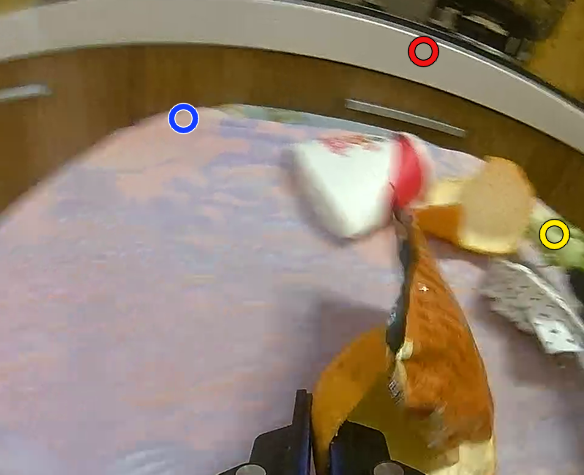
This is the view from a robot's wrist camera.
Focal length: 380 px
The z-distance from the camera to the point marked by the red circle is 34.4 centimetres.
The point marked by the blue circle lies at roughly 28.4 centimetres from the camera.
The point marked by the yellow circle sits 22.1 centimetres from the camera.
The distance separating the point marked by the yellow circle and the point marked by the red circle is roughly 23.2 centimetres.
